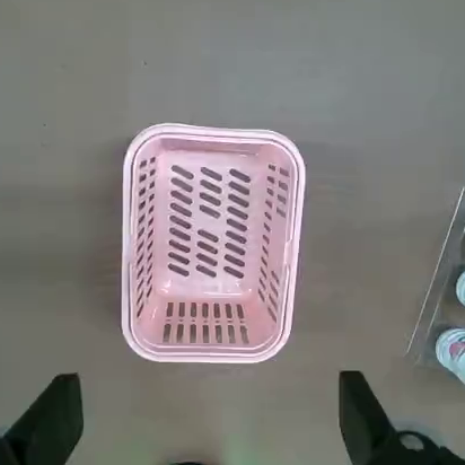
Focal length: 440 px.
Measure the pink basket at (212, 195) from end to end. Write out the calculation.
Actual size ≈ 27.1 cm
Endpoints: (207, 361), (216, 129)
Apparent size = √((216 - 207)² + (361 - 129)²) = 232 px
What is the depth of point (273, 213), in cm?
57.4
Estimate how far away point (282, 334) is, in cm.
52.4
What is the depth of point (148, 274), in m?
0.59
